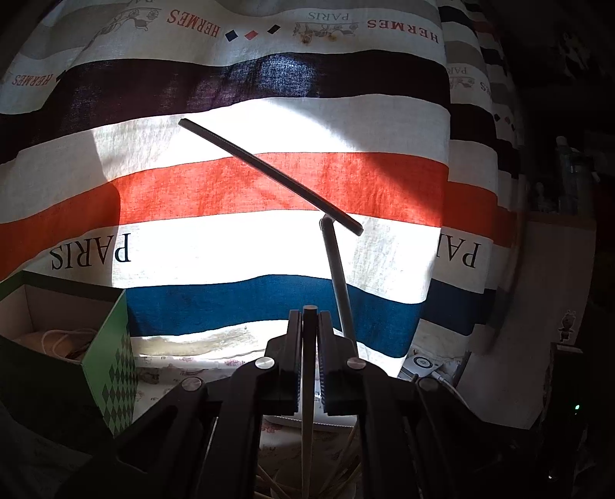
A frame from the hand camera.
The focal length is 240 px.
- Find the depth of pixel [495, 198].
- Approximately 24.5 cm
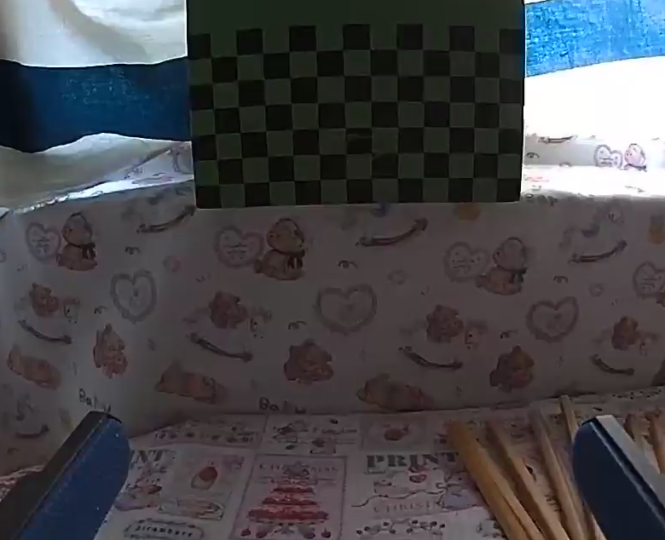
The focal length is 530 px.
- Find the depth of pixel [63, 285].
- Approximately 30.8 cm
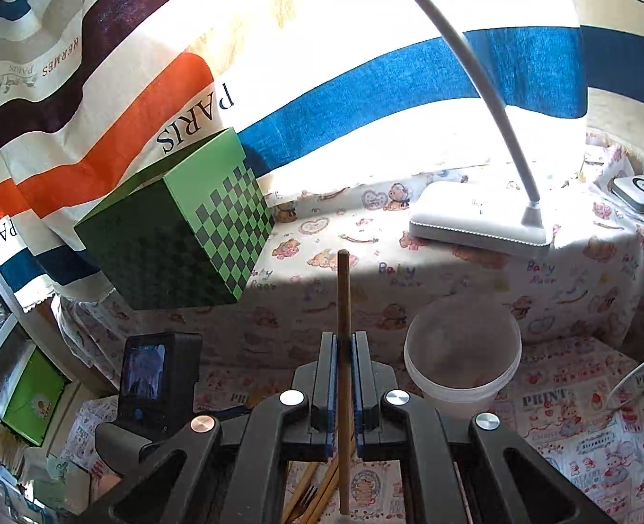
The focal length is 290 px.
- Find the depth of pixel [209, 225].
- Approximately 23.2 cm
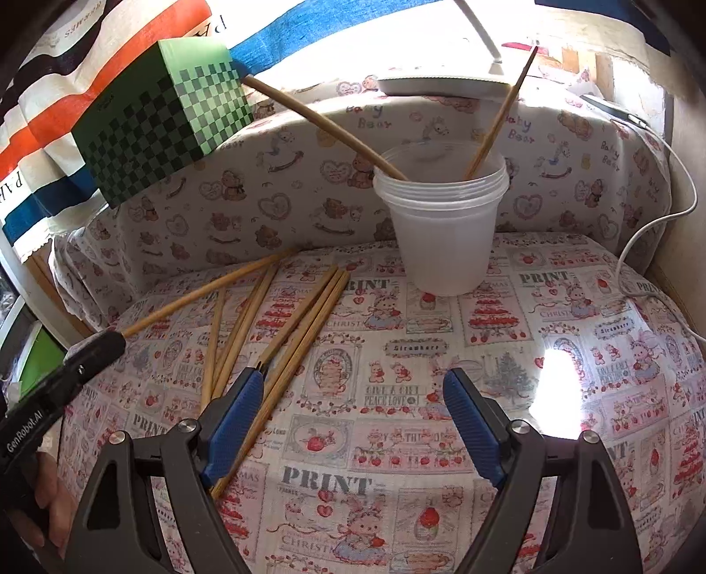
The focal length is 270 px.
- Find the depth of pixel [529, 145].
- Approximately 17.9 cm
